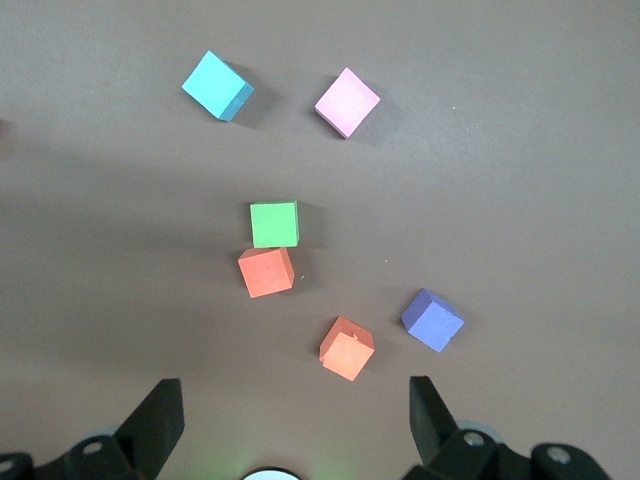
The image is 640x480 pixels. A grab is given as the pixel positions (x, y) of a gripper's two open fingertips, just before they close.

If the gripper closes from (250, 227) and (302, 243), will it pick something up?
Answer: Yes

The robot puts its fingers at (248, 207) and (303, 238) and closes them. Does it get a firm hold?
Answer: Yes

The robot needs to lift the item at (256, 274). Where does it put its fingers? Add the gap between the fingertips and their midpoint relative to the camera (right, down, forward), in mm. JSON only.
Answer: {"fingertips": [[246, 236], [307, 246]], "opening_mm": 89, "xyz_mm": [-65, 0, 560]}

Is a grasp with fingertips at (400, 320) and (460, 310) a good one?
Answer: Yes

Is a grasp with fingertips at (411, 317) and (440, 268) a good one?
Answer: No

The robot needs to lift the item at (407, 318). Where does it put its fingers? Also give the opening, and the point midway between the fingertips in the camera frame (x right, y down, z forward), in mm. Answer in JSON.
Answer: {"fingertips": [[402, 327], [459, 309]], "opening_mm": 90, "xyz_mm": [163, 116, 582]}

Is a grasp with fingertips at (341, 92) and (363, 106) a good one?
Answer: No

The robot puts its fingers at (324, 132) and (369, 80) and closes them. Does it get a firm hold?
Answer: Yes

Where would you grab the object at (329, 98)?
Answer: [[324, 86], [367, 126]]

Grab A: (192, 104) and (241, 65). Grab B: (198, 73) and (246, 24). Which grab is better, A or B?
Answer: A

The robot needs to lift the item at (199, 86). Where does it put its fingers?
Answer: [[200, 109], [240, 66]]

